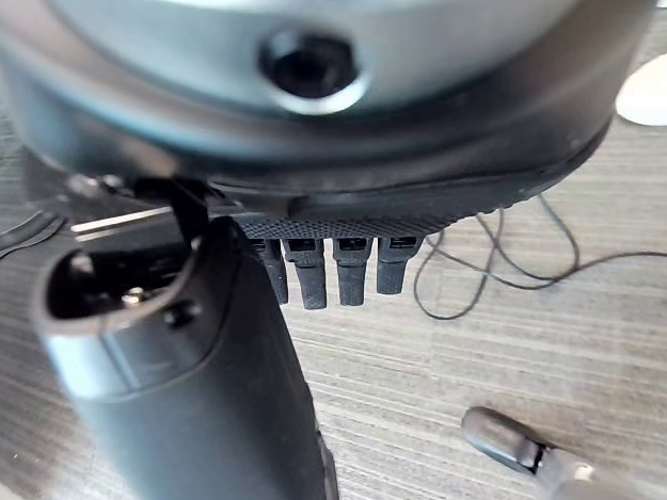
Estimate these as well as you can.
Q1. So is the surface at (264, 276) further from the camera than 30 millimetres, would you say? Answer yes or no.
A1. yes

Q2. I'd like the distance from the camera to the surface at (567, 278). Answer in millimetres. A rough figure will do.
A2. 593 millimetres

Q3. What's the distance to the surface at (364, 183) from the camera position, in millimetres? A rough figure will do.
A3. 64 millimetres

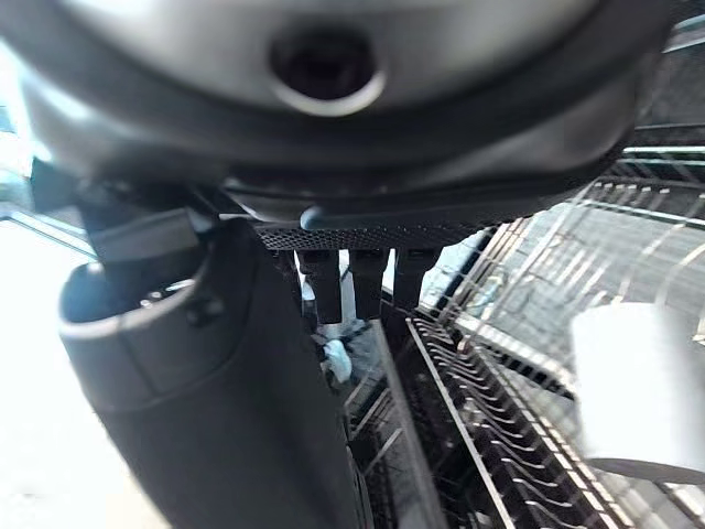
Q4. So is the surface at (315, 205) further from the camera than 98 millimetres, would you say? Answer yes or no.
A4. no

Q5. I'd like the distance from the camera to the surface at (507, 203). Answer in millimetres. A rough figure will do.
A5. 63 millimetres

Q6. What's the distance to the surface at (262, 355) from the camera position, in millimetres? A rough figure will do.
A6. 63 millimetres

